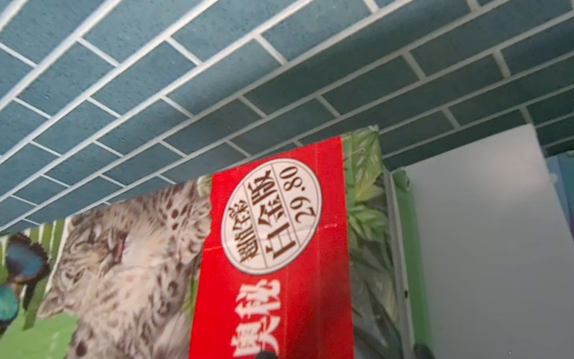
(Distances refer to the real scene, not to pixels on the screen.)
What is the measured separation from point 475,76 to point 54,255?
32.4 cm

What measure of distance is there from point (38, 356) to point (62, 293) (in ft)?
0.066

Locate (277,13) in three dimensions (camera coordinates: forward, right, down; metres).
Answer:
(0.304, -0.006, -0.120)

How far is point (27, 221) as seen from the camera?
67.9 cm

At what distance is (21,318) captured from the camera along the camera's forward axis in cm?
17.5

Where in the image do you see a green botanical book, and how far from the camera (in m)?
[113, 290], 0.150 m

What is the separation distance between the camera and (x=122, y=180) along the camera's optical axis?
54.6cm

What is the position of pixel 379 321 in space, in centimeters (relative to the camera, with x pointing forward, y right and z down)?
(9.1, 2.1, 2.9)

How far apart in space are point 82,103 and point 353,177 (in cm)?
38.5

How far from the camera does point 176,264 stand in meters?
0.136

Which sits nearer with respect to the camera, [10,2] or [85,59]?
[10,2]

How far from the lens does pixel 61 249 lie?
0.181 metres

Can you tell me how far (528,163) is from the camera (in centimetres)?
11.4

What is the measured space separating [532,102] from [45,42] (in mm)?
436

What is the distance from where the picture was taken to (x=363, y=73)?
1.138 feet

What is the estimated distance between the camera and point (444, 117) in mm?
384

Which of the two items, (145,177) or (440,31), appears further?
(145,177)

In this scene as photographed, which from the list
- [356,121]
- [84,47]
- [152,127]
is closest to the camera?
[84,47]
